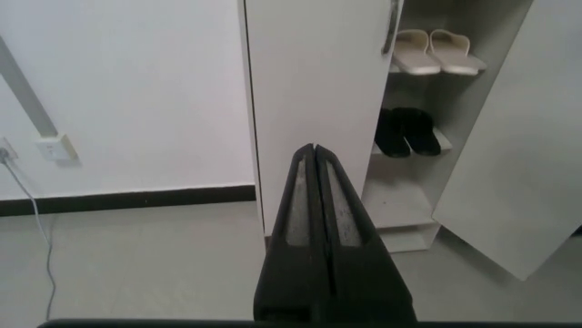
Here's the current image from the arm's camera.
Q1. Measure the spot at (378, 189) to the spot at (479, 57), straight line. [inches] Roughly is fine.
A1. 17 in.

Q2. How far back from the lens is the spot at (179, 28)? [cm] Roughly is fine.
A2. 69 cm.

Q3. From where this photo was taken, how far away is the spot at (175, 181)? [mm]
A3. 973 mm.

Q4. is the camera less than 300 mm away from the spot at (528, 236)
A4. Nope.

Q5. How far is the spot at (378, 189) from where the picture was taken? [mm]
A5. 906 mm.

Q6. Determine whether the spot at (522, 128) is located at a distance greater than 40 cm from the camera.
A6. Yep.

